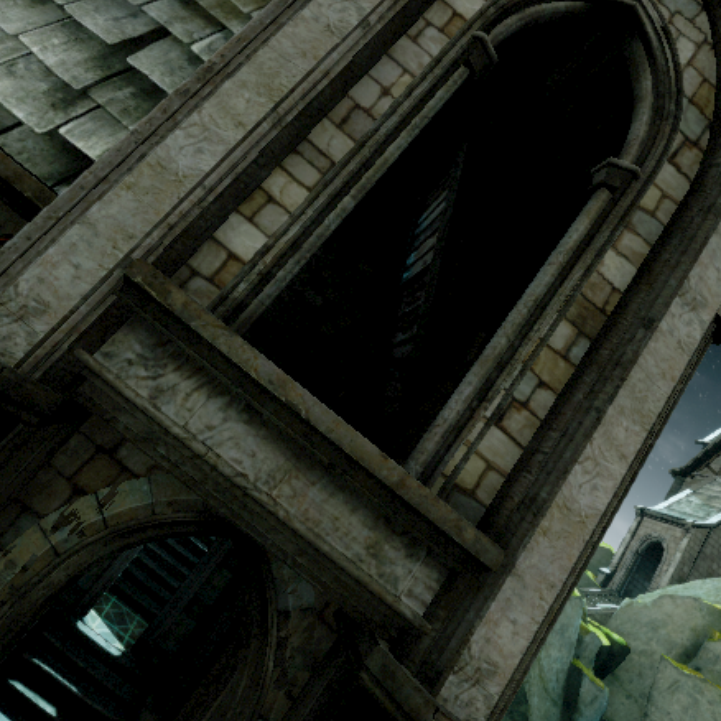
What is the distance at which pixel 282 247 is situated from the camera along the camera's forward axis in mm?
3838

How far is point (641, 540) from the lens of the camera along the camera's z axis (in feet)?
113

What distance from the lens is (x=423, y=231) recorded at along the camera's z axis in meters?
11.4

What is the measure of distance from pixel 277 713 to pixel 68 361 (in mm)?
3337

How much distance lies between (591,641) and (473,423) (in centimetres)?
2096

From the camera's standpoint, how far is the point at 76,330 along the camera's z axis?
11.2 ft

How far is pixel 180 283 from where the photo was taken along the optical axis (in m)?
3.65

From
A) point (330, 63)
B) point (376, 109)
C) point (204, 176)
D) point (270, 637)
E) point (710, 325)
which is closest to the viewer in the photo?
point (204, 176)

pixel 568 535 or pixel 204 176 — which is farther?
pixel 568 535

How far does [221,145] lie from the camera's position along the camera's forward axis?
3.53m

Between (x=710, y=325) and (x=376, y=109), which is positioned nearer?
(x=376, y=109)

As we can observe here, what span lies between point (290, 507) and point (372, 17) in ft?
12.1

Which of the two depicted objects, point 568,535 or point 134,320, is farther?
point 568,535

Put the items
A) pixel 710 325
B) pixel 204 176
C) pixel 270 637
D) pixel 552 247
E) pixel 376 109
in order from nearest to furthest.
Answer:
pixel 204 176 < pixel 376 109 < pixel 710 325 < pixel 270 637 < pixel 552 247

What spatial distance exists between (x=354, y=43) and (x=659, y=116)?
2.89 meters

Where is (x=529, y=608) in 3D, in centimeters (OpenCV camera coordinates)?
(114, 163, 375)

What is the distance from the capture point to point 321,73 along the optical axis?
3743 mm

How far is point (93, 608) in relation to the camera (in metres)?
11.3

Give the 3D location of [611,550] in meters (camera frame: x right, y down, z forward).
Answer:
(17.04, 12.59, 37.17)

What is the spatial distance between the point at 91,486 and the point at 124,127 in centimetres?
322

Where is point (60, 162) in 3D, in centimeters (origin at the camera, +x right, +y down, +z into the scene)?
(-257, -172, 439)

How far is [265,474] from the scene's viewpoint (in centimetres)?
367

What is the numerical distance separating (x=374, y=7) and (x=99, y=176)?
8.04ft
